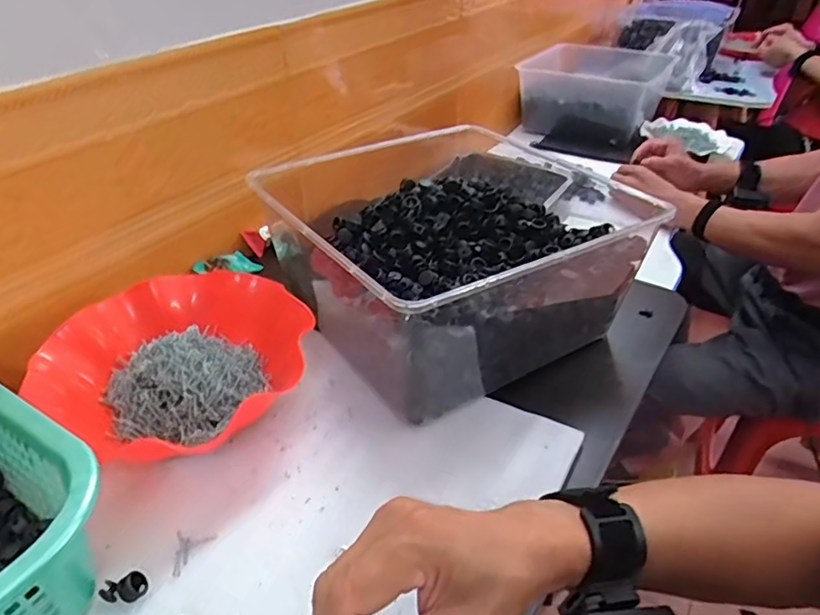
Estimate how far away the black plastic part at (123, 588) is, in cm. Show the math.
Opposite edges: (99, 596), (147, 579)
True span ≈ 3.3 cm
Apparent span = √((147 − 99)² + (596 − 579)²) = 51 px
Focal length ≈ 560 px
Depth = focal length × true span / apparent span = 560 × 3.3 / 51 = 36.2 cm
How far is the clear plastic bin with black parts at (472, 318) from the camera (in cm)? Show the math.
Opposite edges: (341, 354), (662, 202)
True span ≈ 35.9 cm
Apparent span = √((662 − 341)² + (354 − 202)²) = 355 px
Depth = focal length × true span / apparent span = 560 × 35.9 / 355 = 56.6 cm
